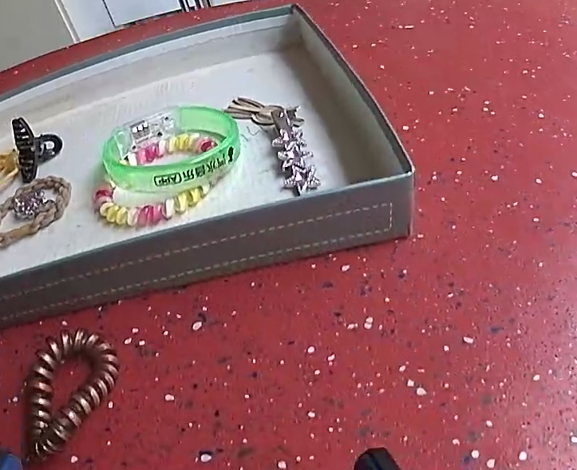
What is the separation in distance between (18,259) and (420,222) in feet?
0.68

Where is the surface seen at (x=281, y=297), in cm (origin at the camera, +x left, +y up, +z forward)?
(0.3, -2.6, 20.3)

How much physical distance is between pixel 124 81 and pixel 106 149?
12.2 cm

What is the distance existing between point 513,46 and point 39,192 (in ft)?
1.17

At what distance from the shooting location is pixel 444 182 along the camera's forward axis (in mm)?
239

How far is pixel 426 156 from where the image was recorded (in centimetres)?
25.4

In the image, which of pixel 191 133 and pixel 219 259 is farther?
pixel 191 133

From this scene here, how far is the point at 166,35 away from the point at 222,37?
0.131 ft

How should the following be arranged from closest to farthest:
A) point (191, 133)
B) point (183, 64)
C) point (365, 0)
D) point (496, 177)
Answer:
point (496, 177) → point (191, 133) → point (183, 64) → point (365, 0)

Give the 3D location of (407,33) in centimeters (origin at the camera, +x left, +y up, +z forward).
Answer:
(-9.8, 15.9, 35.9)

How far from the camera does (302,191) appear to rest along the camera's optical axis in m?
0.23

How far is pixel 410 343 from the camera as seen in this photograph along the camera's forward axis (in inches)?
7.13

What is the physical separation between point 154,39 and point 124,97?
50mm

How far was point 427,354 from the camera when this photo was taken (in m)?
0.18

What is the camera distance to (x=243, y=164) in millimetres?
260

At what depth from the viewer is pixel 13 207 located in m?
0.27

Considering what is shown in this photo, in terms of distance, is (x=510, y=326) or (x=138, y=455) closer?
(x=138, y=455)

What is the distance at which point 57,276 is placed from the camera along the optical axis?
0.623 feet

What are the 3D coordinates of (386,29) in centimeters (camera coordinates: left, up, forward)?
(-8.4, 16.5, 36.6)

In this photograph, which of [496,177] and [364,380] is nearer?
[364,380]

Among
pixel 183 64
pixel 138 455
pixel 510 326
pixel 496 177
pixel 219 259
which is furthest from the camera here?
pixel 183 64

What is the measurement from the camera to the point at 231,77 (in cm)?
33.3

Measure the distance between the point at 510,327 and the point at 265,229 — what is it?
0.11 metres
